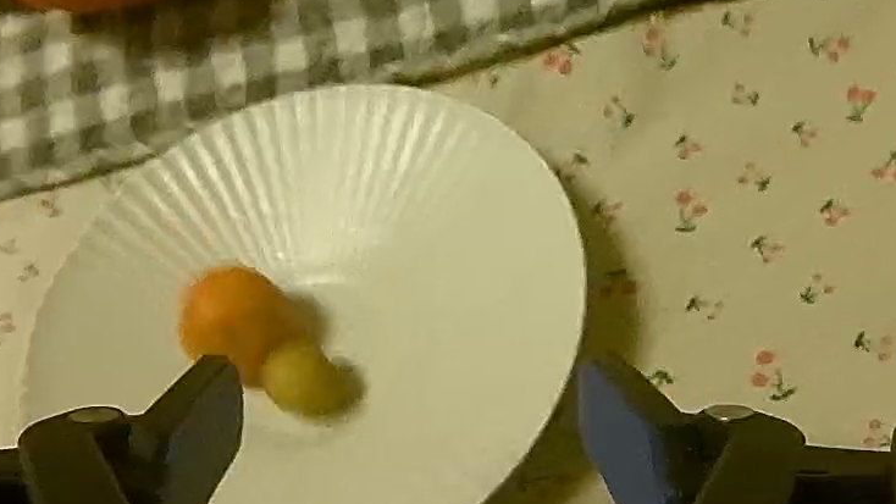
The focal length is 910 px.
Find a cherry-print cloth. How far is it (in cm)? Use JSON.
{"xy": [855, 205], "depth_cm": 31.8}
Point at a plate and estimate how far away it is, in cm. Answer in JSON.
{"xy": [401, 211], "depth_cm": 35.7}
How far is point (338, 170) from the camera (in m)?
0.373
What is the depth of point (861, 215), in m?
0.314
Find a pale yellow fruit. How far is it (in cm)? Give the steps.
Position in the image: (299, 376)
Opposite edges: (269, 352), (338, 410)
Apparent size = sqrt((338 - 269)^2 + (410 - 352)^2) = 90 px
Actual size ≈ 3.2 cm
Depth = focal length * actual size / apparent size = 910 * 3.2 / 90 = 32.4 cm
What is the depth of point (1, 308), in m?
0.404
